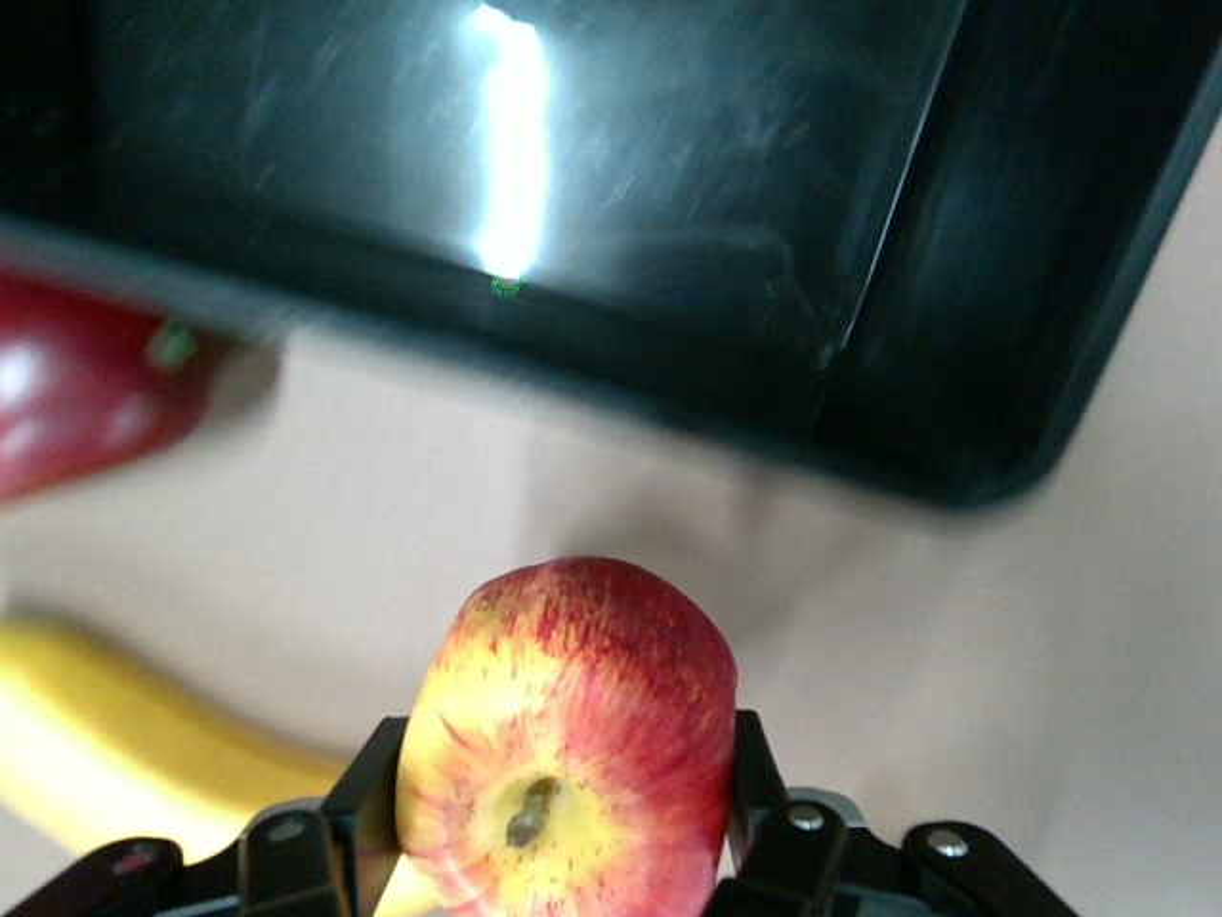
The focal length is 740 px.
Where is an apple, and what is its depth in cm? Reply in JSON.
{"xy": [566, 759], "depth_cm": 12.0}
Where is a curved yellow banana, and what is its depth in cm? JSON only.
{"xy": [111, 755], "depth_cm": 21.6}
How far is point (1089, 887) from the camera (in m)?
0.23
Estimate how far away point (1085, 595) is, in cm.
20.8
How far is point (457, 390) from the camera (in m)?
0.21
